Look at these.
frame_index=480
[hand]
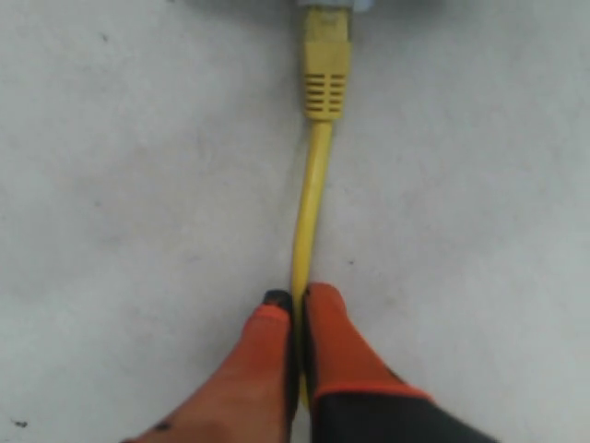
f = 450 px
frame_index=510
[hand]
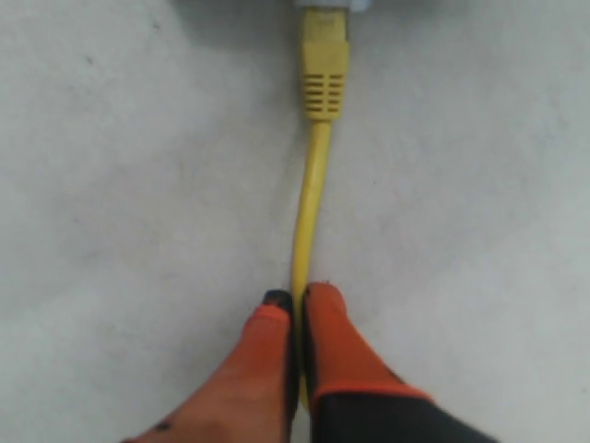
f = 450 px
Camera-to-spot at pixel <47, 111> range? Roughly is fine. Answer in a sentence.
The distance between the lens and the spot at pixel <47, 111> is 5 in.
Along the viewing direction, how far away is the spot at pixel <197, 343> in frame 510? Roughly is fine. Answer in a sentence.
From where the picture was taken, the spot at pixel <197, 343> in frame 510 is about 5 in away.
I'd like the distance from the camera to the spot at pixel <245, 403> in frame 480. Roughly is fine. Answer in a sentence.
The camera is separated from the spot at pixel <245, 403> in frame 480 by 3 in.
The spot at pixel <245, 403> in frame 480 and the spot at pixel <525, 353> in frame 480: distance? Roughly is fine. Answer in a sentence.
Between the spot at pixel <245, 403> in frame 480 and the spot at pixel <525, 353> in frame 480, the distance is 5 in.
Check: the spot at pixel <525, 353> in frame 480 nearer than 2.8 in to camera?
no
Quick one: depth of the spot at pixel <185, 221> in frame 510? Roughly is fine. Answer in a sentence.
Relative to the camera, the spot at pixel <185, 221> in frame 510 sits at a depth of 5 in.
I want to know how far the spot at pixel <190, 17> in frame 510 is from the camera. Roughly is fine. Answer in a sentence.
The camera sees the spot at pixel <190, 17> in frame 510 at a depth of 5 in.
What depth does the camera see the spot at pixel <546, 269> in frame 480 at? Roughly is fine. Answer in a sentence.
The depth of the spot at pixel <546, 269> in frame 480 is 6 in.
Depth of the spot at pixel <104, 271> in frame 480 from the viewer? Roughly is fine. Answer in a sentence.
The spot at pixel <104, 271> in frame 480 sits 5 in from the camera.
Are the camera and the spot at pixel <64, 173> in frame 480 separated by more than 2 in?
yes
